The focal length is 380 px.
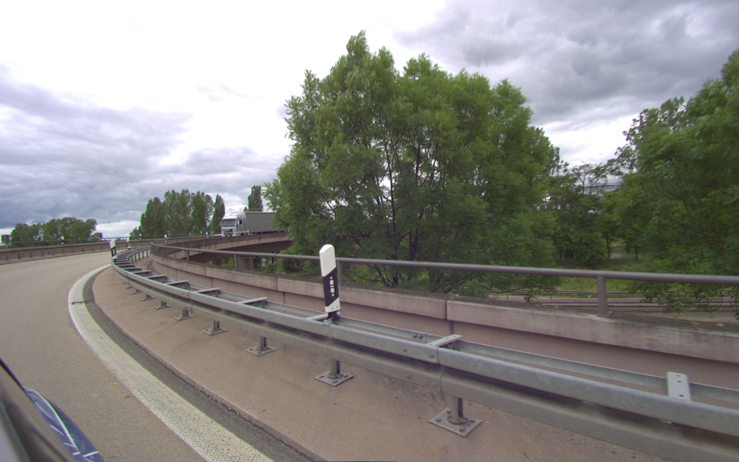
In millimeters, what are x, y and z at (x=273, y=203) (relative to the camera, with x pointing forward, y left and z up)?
(9826, 2325, 642)

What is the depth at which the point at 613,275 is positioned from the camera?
9.43ft

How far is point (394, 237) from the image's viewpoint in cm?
848

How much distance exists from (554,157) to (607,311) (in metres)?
15.8

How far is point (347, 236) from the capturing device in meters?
7.08

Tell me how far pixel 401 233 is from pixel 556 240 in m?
3.59

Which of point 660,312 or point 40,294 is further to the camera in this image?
point 660,312

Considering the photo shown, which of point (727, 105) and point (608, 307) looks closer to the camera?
point (727, 105)

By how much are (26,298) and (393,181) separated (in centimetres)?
943

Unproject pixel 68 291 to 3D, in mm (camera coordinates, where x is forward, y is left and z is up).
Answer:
(10570, 8138, -1647)

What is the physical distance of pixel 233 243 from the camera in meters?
43.6

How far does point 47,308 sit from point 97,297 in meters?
1.14

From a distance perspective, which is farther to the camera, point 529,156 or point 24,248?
point 24,248

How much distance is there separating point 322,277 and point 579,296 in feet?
141

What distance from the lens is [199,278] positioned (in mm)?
8780

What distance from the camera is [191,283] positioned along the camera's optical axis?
9.27 m

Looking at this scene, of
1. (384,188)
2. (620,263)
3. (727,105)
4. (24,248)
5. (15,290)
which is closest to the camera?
(620,263)

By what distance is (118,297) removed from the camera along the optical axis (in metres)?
8.74

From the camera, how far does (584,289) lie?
42996mm

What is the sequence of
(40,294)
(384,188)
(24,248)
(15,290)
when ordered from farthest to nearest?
1. (24,248)
2. (15,290)
3. (40,294)
4. (384,188)

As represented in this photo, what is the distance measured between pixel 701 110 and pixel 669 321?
45.2 feet

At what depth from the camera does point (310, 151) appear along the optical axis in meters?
8.18

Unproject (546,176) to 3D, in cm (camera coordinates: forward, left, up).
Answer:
(878, -418, 119)
